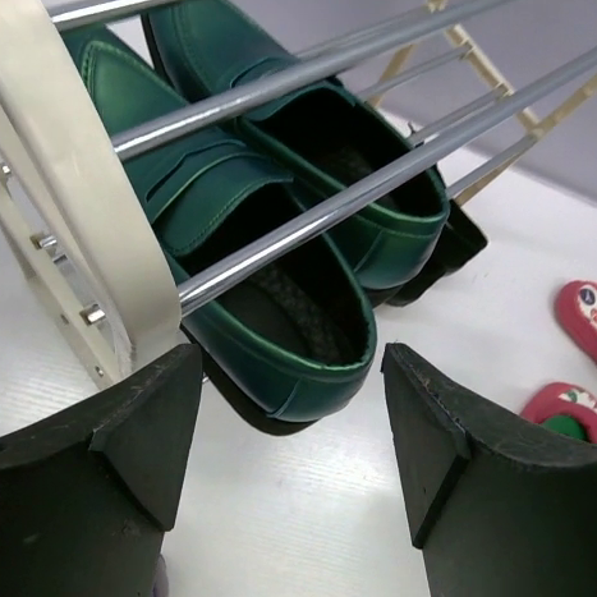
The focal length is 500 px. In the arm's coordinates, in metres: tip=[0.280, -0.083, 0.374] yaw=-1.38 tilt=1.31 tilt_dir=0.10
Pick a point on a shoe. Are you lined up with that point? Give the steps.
Shoe: pixel (189, 180)
Where the gripper would land, going straight down: (179, 461)
Gap right in the image ≈ -0.031 m
Gap up in the image ≈ 0.114 m
Image right, in the arm's axes = (cos(yaw), sin(yaw)) = (cos(-1.38), sin(-1.38)) = (0.190, -0.982)
Image up, in the arm's axes = (-sin(yaw), cos(yaw)) = (0.982, 0.190)
Move = gap right · image right + gap up · image up = -0.031 · (0.190, -0.982) + 0.114 · (0.982, 0.190) = (0.106, 0.052) m
Goal = tip + move = (0.280, -0.083) + (0.106, 0.052) = (0.386, -0.031) m
Length of the move = √(0.106² + 0.052²) = 0.118 m
Lined up (within 0.02 m)? 0.118 ≥ 0.02, so no
